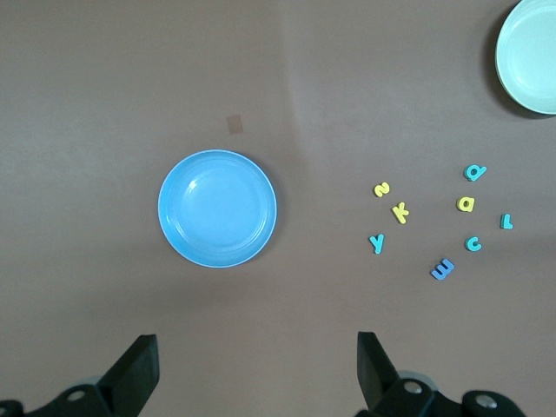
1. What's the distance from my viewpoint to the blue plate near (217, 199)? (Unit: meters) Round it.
0.58 m
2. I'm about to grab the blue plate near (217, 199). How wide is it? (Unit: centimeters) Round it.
20 cm
